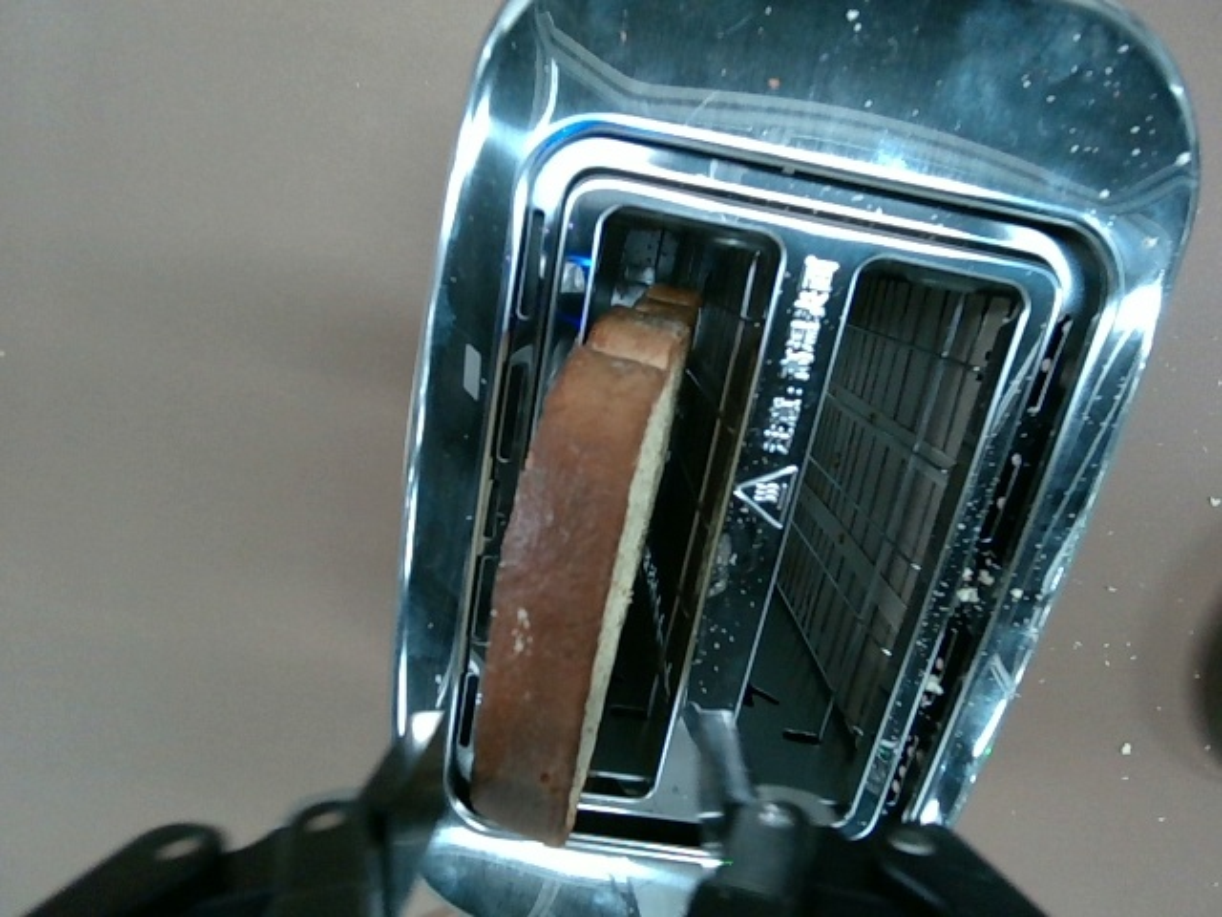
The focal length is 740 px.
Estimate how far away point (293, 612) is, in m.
0.37
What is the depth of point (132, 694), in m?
0.38
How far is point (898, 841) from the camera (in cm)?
10.5
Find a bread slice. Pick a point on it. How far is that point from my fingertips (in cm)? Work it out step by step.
Where the fingertips would meet: at (570, 746), depth ≈ 16.4 cm
Bread slice: at (592, 472), depth ≈ 11.9 cm
Ahead = object depth - fingertip depth = 11.9 - 16.4 = -4.5 cm
Right of the fingertips ≈ 0.6 cm
Down from the fingertips ≈ -6.1 cm
Straight-line distance = sqrt(ahead^2 + right^2 + down^2) = sqrt((-4.5)^2 + 0.6^2 + (-6.1)^2) = 7.6 cm
